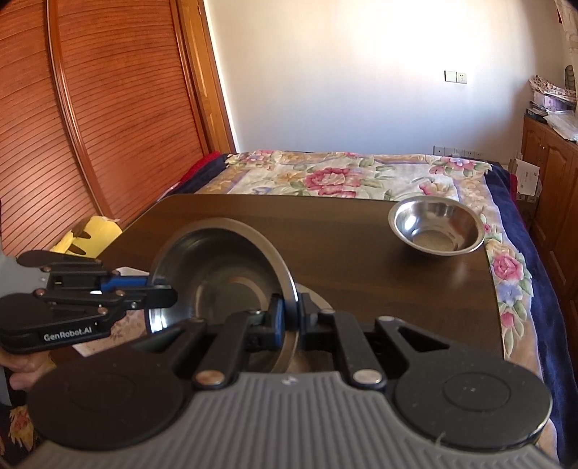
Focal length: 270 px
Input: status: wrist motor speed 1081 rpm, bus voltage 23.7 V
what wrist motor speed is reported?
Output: 1081 rpm
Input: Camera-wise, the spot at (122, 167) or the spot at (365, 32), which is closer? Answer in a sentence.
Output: In the comparison between the spot at (122, 167) and the spot at (365, 32), the closer to the camera is the spot at (122, 167).
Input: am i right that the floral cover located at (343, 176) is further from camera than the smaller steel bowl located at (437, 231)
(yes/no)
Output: Yes.
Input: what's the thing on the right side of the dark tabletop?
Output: a metal bowl
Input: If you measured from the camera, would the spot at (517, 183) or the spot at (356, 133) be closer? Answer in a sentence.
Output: Between the spot at (517, 183) and the spot at (356, 133), the one that comes first in depth is the spot at (517, 183).
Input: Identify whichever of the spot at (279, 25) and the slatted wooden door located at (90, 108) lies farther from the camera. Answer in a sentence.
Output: Comparing the spot at (279, 25) with the slatted wooden door located at (90, 108), the object at greater depth is the spot at (279, 25).
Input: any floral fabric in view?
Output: yes, there is
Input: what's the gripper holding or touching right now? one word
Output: bowl
